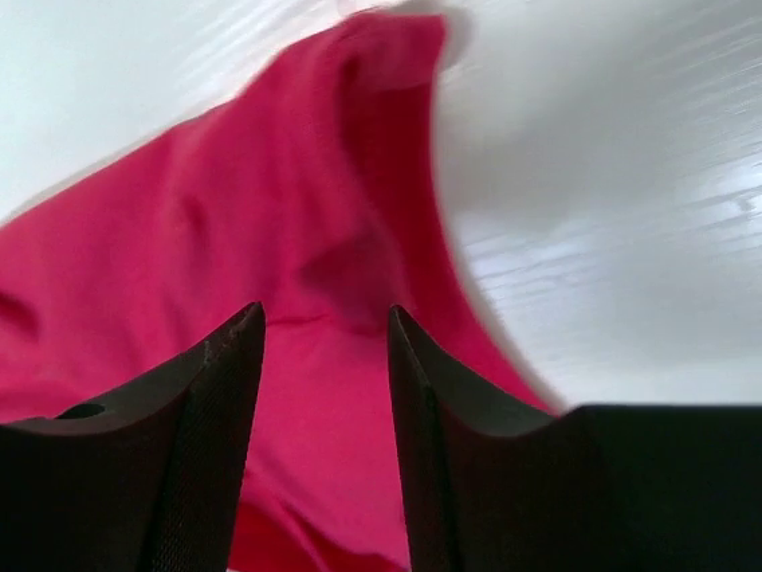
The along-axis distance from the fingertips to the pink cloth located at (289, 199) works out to 47 millimeters.
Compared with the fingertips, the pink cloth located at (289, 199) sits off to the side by 13 millimeters left.
